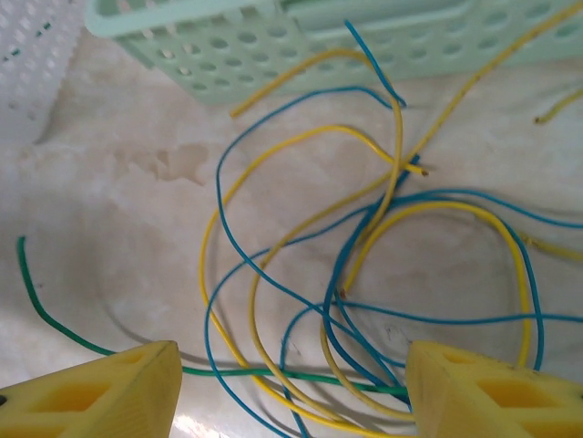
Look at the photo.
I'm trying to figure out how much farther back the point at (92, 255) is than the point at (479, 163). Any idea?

That's about 0.060 m.

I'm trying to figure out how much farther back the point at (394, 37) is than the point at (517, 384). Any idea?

That's about 0.084 m.

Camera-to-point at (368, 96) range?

Maybe 0.196 m.

